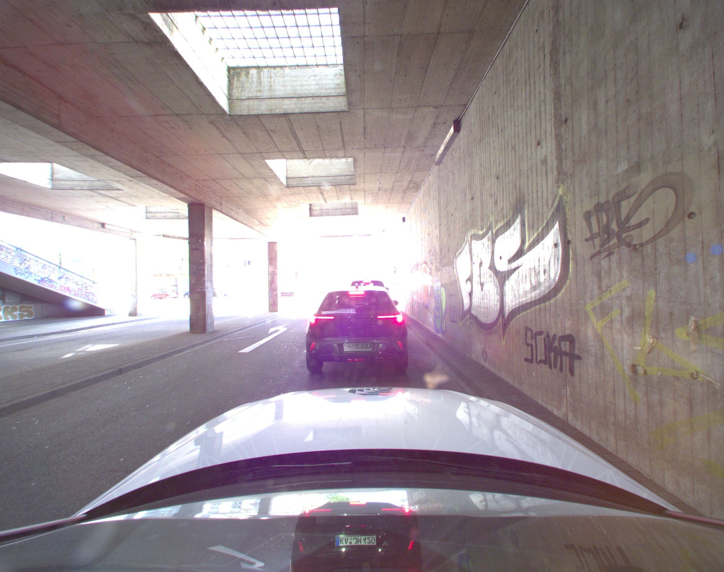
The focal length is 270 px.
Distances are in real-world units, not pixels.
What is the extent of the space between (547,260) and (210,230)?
9.30 meters

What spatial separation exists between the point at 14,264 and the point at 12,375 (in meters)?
11.8

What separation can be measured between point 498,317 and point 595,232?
1998mm

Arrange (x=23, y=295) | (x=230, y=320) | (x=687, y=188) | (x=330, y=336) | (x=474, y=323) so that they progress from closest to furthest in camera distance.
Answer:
(x=687, y=188) → (x=330, y=336) → (x=474, y=323) → (x=230, y=320) → (x=23, y=295)

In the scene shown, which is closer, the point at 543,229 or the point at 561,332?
the point at 561,332

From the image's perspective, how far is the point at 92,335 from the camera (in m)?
9.54

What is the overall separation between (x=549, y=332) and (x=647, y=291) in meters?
1.18

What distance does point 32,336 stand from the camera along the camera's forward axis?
9841mm

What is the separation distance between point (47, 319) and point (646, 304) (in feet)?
70.2

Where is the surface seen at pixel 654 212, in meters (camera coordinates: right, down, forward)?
(2.05, -0.51, 1.93)

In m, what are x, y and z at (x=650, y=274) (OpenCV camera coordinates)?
(2.05, -0.07, 1.96)

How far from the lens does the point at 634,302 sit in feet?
6.84

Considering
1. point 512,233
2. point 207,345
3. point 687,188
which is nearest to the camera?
point 687,188

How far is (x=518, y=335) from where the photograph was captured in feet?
12.0

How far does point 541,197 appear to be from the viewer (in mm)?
3140

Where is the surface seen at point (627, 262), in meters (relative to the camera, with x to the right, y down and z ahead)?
(2.04, -0.17, 2.12)

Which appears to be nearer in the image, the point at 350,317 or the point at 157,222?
the point at 350,317

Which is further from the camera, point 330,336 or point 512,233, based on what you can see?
point 330,336

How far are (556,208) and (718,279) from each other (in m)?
1.49

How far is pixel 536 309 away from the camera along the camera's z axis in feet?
10.7

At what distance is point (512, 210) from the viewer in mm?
3743

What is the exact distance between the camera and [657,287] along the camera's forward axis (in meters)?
1.91

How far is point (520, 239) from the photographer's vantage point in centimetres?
357
